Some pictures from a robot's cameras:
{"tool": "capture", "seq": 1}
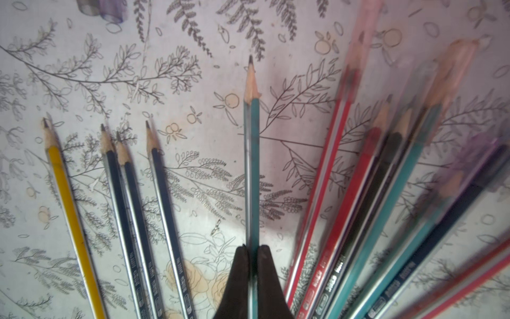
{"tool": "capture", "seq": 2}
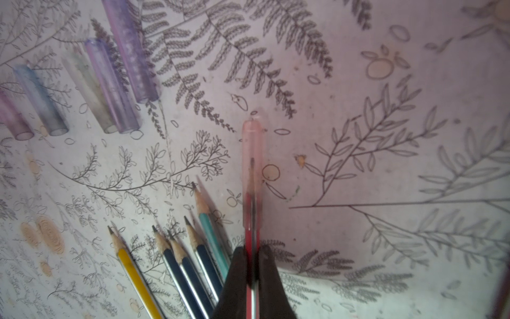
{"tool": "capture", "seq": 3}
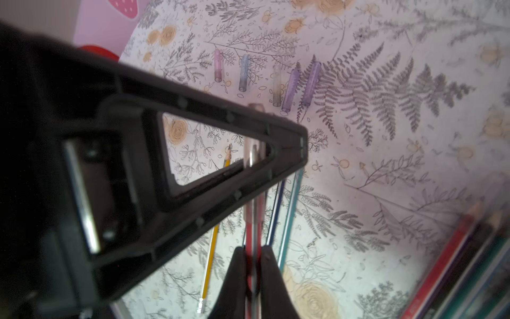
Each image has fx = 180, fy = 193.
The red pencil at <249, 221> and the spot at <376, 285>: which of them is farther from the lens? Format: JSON {"result": "spot at <376, 285>"}
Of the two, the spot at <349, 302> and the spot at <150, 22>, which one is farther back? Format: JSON {"result": "spot at <150, 22>"}
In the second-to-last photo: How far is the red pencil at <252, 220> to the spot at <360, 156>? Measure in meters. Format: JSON {"result_m": 0.056}
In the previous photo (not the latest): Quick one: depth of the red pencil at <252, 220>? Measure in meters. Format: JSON {"result_m": 0.091}
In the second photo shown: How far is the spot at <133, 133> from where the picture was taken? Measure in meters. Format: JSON {"result_m": 0.108}
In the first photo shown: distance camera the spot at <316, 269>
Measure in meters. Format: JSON {"result_m": 0.112}
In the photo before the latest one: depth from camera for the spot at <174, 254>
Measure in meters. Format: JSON {"result_m": 0.114}
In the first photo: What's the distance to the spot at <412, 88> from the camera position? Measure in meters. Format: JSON {"result_m": 0.093}
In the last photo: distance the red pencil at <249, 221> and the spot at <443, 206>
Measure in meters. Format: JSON {"result_m": 0.164}
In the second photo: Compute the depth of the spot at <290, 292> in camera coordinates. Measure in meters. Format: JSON {"result_m": 0.099}
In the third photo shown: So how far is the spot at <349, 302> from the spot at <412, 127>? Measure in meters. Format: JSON {"result_m": 0.155}
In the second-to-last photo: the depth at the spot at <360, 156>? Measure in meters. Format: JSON {"result_m": 0.072}
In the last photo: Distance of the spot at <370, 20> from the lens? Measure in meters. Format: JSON {"result_m": 0.193}
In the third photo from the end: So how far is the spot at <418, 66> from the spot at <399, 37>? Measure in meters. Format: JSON {"result_m": 0.017}
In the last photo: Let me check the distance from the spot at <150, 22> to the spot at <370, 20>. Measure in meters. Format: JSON {"result_m": 0.387}
